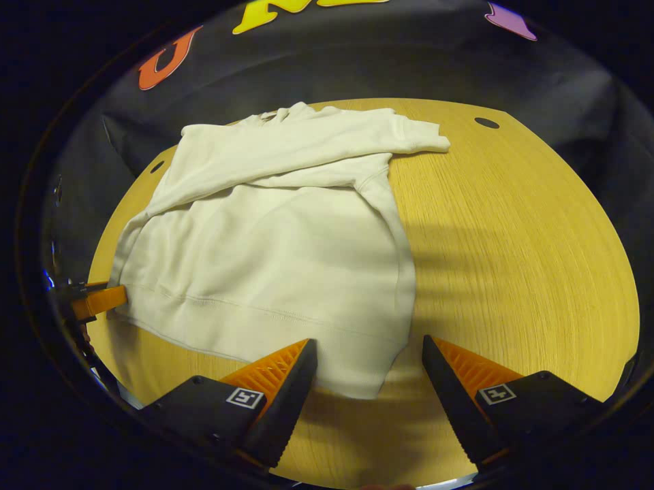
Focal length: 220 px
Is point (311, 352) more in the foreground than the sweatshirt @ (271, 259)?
yes
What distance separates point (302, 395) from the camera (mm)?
Depth: 100 mm.
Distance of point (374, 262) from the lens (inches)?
Estimated at 7.2 in.
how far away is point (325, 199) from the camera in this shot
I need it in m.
It's about 0.240 m away.
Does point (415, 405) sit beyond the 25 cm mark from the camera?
no
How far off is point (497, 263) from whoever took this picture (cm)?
Somewhere near 15.8 cm.
